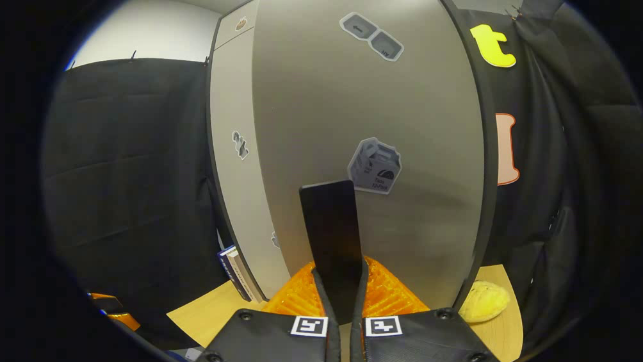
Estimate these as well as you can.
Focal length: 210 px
Between pixel (392, 309) and pixel (486, 257), how much farther out is the latter?
[A] 23.5 inches [B] 12.9 inches
A
Tell me which of pixel (188, 133) and pixel (503, 182) sits nearer to the lens.
[A] pixel (188, 133) [B] pixel (503, 182)
B
From pixel (504, 93), how far is pixel (190, 75)?
[A] 127.3 inches [B] 73.8 inches [C] 219.5 inches [D] 378.4 inches
B
